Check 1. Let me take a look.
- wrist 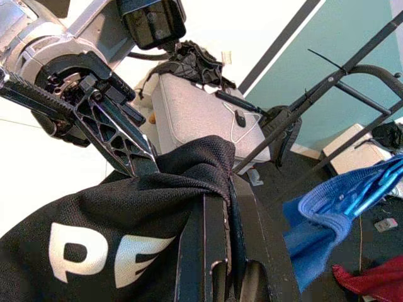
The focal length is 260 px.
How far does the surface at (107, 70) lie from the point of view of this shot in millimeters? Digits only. 152
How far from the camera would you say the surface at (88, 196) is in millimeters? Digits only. 99
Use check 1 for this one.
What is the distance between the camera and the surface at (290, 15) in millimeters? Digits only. 1101
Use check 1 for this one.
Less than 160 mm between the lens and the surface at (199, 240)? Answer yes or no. Yes
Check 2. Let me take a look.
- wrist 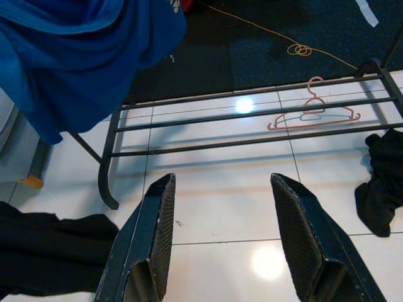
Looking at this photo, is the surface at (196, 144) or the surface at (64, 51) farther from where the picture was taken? surface at (196, 144)
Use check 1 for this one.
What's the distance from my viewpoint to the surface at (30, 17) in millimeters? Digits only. 155
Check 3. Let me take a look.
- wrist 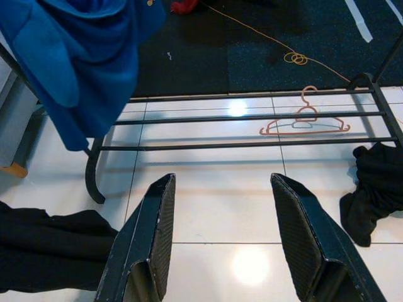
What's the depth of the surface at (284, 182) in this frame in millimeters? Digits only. 98
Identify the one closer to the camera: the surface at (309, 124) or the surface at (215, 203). surface at (215, 203)
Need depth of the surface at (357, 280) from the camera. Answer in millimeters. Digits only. 63
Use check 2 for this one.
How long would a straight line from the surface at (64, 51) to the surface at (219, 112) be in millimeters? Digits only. 740
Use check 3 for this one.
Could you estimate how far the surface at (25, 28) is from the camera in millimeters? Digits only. 329
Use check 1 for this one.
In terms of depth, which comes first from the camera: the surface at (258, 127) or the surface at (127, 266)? surface at (127, 266)
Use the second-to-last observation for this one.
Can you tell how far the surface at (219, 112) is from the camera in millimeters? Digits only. 1072
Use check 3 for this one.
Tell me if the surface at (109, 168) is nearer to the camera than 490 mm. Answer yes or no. No
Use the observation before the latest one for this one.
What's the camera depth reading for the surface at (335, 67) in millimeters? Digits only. 1108
